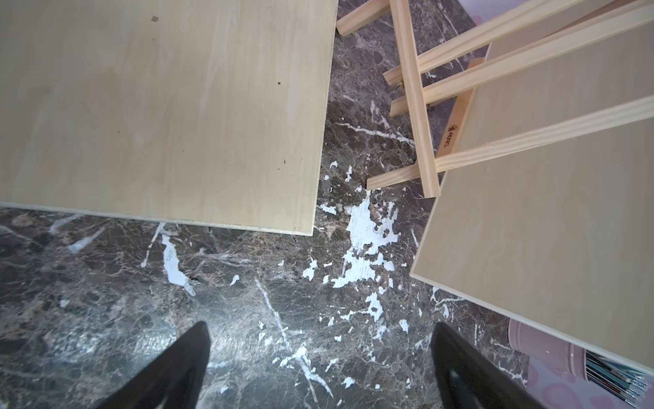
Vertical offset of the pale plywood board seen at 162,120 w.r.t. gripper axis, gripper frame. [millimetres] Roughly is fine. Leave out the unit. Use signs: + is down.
-62
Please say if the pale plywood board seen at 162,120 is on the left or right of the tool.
left
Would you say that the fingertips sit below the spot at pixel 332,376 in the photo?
no
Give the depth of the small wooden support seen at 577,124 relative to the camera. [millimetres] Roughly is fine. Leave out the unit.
179
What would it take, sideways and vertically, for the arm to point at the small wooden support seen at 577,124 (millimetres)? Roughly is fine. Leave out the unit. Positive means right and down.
[203, -59]
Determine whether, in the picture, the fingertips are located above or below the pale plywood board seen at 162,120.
below
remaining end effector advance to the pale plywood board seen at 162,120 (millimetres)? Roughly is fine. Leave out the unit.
128
